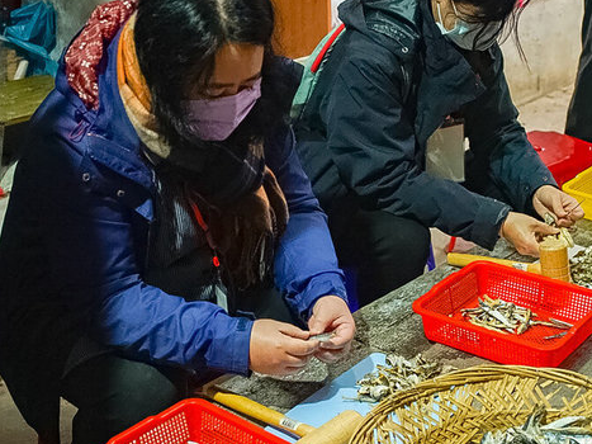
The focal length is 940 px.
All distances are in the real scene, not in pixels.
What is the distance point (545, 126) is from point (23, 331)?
4.79 m

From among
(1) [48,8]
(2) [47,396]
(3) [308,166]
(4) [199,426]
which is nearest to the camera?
(4) [199,426]

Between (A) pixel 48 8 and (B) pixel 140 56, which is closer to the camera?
(B) pixel 140 56

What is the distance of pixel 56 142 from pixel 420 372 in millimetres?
974

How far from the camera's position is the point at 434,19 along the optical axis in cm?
292

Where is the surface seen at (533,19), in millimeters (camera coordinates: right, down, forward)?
(1717, -1466, 6729)

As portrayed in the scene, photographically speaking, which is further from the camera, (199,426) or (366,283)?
(366,283)

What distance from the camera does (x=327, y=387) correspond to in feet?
7.02

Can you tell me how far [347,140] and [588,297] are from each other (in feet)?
3.16

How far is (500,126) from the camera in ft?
11.0

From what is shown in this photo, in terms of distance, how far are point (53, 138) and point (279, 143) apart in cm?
70

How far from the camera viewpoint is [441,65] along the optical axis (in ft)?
9.76

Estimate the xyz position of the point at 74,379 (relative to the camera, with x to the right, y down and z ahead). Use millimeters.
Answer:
(-534, 382, 2308)

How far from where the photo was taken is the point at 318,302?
2387 millimetres

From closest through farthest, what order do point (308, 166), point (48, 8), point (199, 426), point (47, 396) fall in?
point (199, 426) → point (47, 396) → point (308, 166) → point (48, 8)

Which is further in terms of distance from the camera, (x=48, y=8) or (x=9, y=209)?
(x=48, y=8)

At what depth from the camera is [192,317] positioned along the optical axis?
2.21m

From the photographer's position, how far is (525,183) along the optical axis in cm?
315

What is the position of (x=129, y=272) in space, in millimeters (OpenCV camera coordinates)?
(-391, 119, 2254)

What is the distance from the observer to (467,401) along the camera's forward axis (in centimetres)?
192

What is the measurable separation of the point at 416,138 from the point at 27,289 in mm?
1384

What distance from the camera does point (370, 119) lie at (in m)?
2.93

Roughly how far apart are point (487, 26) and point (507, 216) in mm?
586
